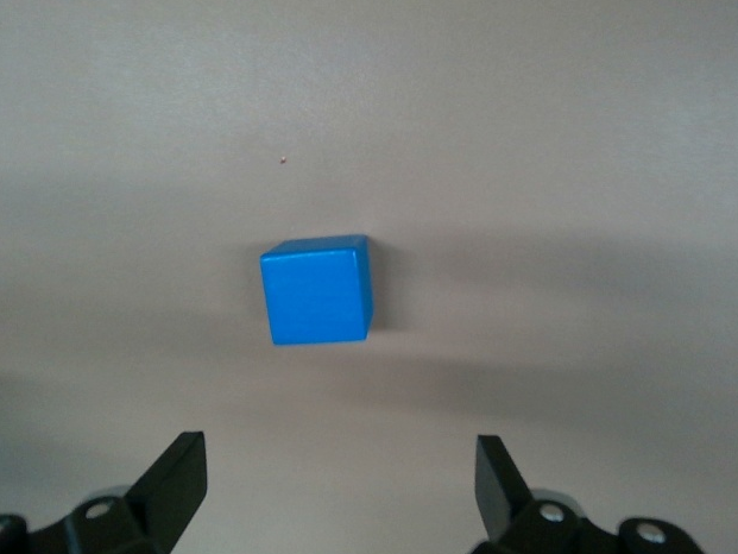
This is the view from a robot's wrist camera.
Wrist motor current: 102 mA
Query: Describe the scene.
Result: A blue cube sits on a plain, light greyish surface with soft shadows around it. Two black gripper fingers with metal fasteners reach in from the bottom left and bottom right corners. A tiny reddish speck lies on the surface above the cube.
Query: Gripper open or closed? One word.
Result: Open
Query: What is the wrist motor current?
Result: The wrist motor current is 102 mA.
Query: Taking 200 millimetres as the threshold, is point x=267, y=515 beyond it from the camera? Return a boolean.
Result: true
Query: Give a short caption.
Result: Blue cube before a robot gripper
